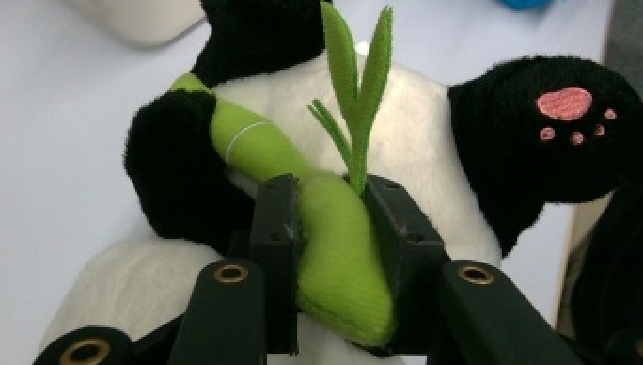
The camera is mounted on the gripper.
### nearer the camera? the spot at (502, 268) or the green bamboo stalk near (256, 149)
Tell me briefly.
Pretty sure it's the green bamboo stalk near (256, 149).

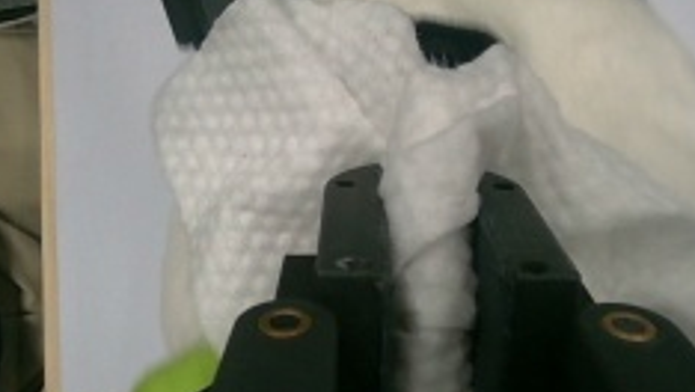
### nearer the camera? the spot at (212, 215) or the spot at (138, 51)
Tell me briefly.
Pretty sure it's the spot at (212, 215).

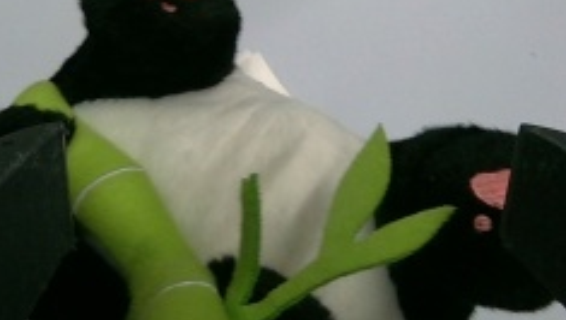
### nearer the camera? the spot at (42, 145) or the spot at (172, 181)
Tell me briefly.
Pretty sure it's the spot at (42, 145).

